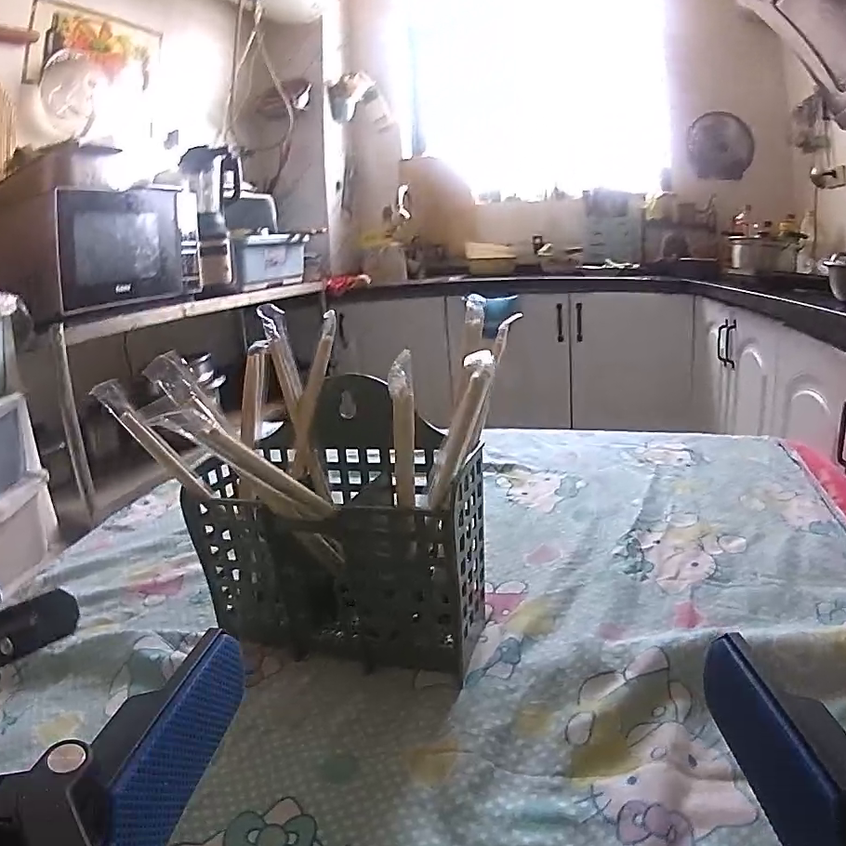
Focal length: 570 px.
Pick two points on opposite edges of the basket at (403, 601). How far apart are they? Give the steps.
Physical span ≈ 17.4 cm
Edge pixels: (322, 652), (352, 375)
Apparent span = √((352 - 322)² + (652 - 375)²) = 279 px
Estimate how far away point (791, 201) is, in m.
1.88
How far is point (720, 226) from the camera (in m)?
1.96
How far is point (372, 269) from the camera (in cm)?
221.3
